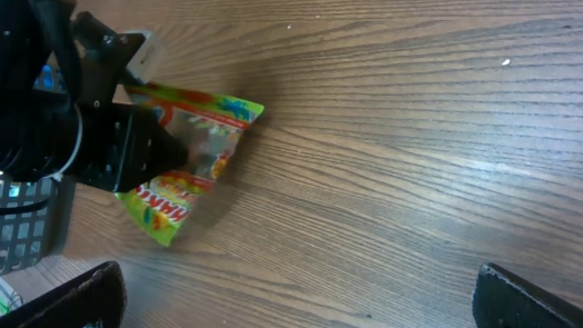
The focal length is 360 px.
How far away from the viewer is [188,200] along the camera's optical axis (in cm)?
39.8

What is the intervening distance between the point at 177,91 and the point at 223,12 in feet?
0.49

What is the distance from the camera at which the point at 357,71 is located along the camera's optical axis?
1.191 feet

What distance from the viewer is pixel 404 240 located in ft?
1.09

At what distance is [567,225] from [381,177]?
148mm

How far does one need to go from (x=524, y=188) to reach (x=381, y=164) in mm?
119

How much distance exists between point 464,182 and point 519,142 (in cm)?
5.2

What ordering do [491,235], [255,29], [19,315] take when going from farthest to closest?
[255,29] > [491,235] > [19,315]

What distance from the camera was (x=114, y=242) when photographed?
0.58 m

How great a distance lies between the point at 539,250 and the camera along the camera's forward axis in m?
0.28

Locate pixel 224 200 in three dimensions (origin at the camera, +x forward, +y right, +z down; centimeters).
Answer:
(45.6, -8.4, 4.5)

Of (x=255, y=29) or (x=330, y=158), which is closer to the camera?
(x=330, y=158)

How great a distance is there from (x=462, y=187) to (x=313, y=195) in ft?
0.48

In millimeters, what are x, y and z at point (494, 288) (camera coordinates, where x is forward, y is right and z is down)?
(85, 48, 29)

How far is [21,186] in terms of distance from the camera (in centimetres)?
58.3

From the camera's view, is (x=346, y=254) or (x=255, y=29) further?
(x=255, y=29)

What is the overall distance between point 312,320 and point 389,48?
0.944 ft

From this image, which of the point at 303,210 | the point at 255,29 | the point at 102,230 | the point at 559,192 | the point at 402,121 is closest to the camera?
the point at 559,192

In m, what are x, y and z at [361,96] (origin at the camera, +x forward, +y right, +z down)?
(0.360, 0.070, -0.068)

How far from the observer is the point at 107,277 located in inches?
3.55

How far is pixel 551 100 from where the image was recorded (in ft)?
0.90

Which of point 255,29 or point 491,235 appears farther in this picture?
point 255,29

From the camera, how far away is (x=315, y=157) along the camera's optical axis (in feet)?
1.26
